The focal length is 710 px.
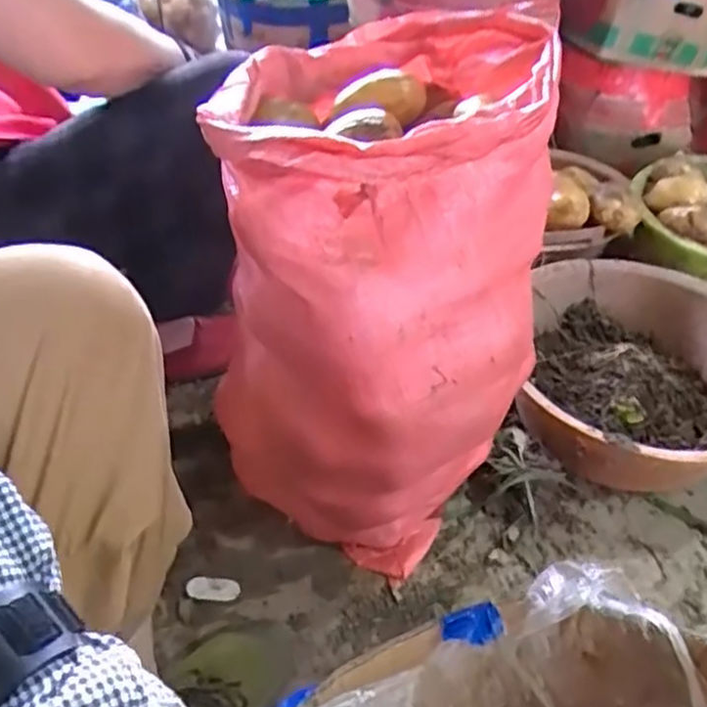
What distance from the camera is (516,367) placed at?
2.093 feet

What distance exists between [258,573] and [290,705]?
0.373m

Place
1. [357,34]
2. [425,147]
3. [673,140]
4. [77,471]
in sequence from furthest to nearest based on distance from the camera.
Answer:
1. [673,140]
2. [357,34]
3. [425,147]
4. [77,471]

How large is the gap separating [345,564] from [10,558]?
0.531 meters

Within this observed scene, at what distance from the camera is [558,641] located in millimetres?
498

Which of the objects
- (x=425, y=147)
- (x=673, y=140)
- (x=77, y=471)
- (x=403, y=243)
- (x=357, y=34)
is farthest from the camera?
(x=673, y=140)

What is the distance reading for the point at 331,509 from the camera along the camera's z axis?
701 millimetres

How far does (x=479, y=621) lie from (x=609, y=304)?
0.703m

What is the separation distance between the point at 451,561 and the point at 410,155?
18.60 inches

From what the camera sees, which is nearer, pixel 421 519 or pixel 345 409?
pixel 345 409

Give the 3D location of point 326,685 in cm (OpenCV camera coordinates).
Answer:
(-1.6, 19.9, 42.5)

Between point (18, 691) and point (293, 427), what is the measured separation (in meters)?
0.393

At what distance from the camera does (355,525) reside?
28.30 inches

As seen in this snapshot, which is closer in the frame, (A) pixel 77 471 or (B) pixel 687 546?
(A) pixel 77 471

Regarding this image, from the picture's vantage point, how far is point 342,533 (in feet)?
2.480

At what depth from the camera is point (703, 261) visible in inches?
42.15

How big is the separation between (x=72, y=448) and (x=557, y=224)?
0.878 meters

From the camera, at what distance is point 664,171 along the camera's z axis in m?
1.171

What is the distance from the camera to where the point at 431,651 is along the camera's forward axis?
456mm

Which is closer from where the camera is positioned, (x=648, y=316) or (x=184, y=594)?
(x=184, y=594)

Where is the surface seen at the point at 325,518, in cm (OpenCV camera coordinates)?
(-2.9, 17.0, 73.0)

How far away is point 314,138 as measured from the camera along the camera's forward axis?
0.519 meters

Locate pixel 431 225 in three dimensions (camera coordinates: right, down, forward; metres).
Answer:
(0.063, -0.104, 0.569)
